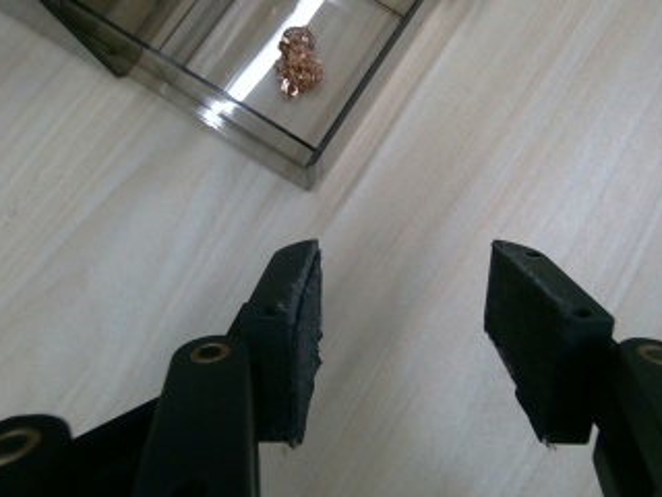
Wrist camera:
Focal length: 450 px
<question>Is the small tangled trinket small enough across to fit a 3 centimetres opening? (Y/N)</question>
<answer>Y</answer>
